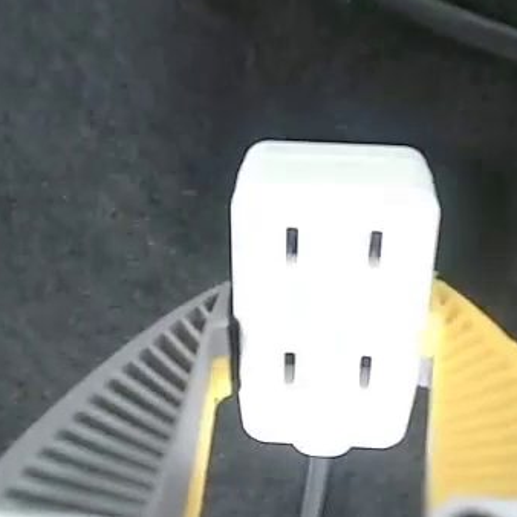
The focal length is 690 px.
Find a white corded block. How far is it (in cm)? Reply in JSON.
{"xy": [335, 222], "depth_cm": 9.6}
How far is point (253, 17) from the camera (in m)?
0.112
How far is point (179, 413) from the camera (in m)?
0.094
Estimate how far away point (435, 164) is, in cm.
11.9
